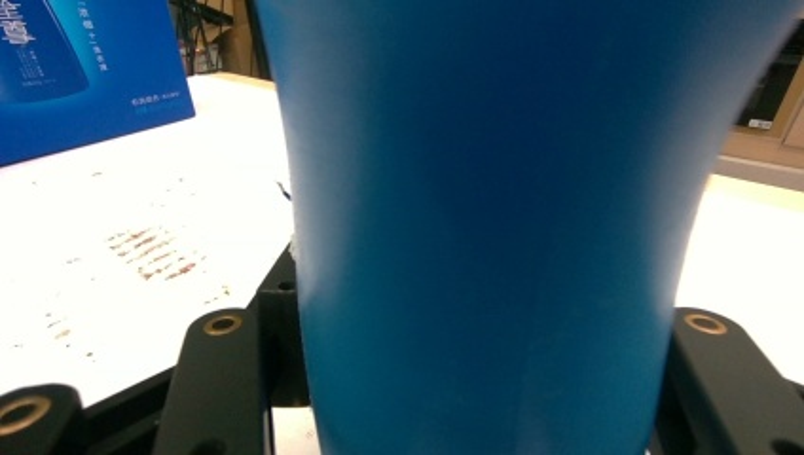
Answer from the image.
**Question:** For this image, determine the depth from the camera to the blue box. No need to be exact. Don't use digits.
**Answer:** Thirty-six centimetres

